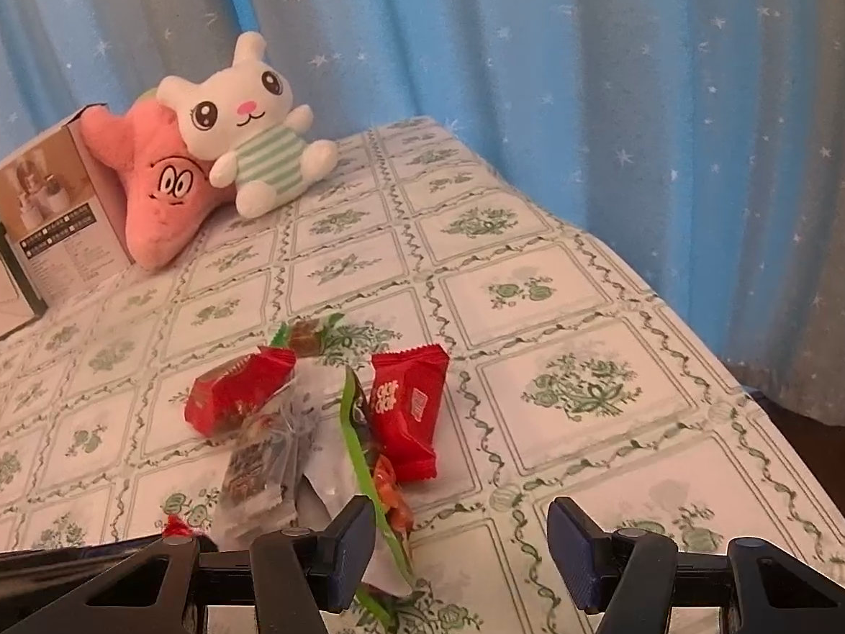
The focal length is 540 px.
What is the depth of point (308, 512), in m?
0.21
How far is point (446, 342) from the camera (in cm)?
29.3
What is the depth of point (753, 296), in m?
0.94
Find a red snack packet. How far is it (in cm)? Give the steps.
Location: (411, 377)
Edge pixels: (370, 411), (437, 414)
Apparent size = √((437 − 370)² + (414 − 411)²) = 67 px
Actual size ≈ 3.0 cm
Distance from the camera = focal length × actual size ÷ apparent size = 540 × 3.0 ÷ 67 = 24.2 cm
